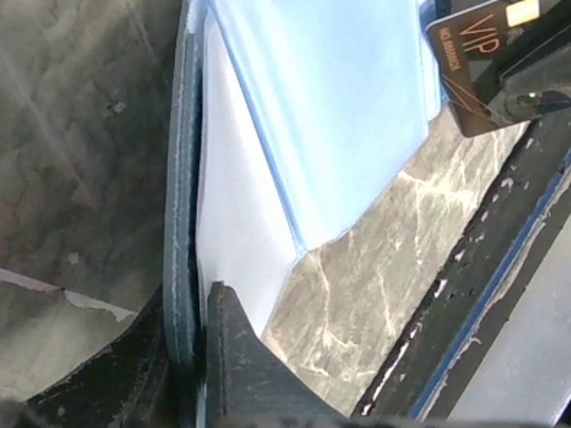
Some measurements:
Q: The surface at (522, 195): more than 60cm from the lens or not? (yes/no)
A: No
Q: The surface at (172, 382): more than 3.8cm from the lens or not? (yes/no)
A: Yes
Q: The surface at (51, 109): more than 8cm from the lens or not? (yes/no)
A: Yes
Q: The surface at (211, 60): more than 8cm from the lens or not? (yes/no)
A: Yes
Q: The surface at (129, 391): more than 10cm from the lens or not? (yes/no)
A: No
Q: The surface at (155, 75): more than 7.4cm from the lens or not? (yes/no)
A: Yes
